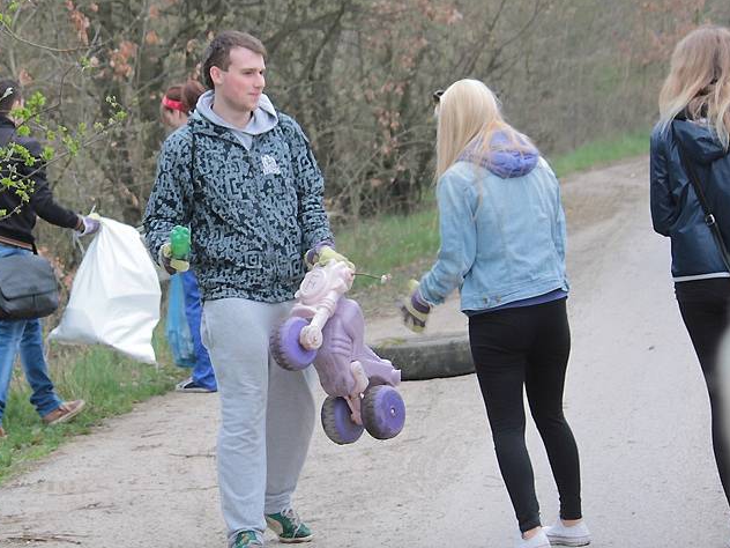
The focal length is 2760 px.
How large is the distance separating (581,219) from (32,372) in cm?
1769

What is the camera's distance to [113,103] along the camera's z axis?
1424cm

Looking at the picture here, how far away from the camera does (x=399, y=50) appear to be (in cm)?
3270

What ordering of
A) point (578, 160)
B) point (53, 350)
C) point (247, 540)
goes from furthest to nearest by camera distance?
point (578, 160) > point (53, 350) > point (247, 540)

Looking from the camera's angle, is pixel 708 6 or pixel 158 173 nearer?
pixel 158 173

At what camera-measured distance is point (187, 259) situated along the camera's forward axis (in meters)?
10.5

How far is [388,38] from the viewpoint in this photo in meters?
32.2

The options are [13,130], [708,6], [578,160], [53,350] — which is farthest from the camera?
[708,6]

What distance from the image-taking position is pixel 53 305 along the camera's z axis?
1586 cm

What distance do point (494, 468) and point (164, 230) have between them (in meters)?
3.29

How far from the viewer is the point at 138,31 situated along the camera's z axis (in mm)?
26878

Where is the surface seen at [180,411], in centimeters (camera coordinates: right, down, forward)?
(-116, 86, 1731)

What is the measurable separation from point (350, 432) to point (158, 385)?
7932mm

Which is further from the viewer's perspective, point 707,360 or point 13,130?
point 13,130

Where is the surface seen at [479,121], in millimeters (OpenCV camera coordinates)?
(438, -579, 10516)

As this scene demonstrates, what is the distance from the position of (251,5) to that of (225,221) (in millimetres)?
17664

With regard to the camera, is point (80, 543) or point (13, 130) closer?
point (80, 543)

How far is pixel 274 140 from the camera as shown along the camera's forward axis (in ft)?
35.8

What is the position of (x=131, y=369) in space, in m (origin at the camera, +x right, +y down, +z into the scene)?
(-1.65, 0.67, 19.51)

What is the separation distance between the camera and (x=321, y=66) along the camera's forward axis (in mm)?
31475

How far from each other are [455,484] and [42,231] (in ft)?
39.0

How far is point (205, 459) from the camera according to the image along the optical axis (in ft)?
48.2

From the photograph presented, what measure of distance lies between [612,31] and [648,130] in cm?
402
